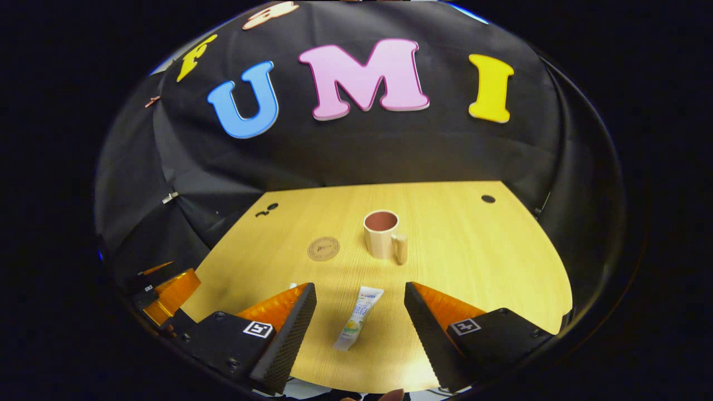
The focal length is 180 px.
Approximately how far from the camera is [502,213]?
0.425 meters

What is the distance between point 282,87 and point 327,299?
0.670 meters

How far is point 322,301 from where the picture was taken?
0.316 metres

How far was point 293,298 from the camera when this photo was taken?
0.110 m

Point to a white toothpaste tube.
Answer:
(359, 317)

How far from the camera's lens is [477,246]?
35.7 centimetres

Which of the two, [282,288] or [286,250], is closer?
[282,288]

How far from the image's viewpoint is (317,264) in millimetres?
412

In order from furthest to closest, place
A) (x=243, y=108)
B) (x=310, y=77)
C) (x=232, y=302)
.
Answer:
(x=243, y=108), (x=310, y=77), (x=232, y=302)

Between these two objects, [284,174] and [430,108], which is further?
[284,174]

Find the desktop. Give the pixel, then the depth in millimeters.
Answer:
(473, 250), 349 millimeters

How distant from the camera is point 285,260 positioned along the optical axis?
43.4 cm

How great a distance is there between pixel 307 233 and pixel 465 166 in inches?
24.24

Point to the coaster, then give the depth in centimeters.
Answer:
(323,248), 45.9 centimeters

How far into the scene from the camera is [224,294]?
13.01 inches

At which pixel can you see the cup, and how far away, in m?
(382, 234), 0.345 m

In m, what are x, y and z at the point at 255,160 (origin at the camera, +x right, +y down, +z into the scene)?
(-0.426, -0.216, 0.643)

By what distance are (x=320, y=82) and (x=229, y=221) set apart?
923 mm

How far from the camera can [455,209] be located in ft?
1.630

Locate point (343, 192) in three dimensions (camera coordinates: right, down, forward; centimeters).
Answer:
(-5.7, -5.7, 70.8)

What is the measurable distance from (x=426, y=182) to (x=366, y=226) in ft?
1.299
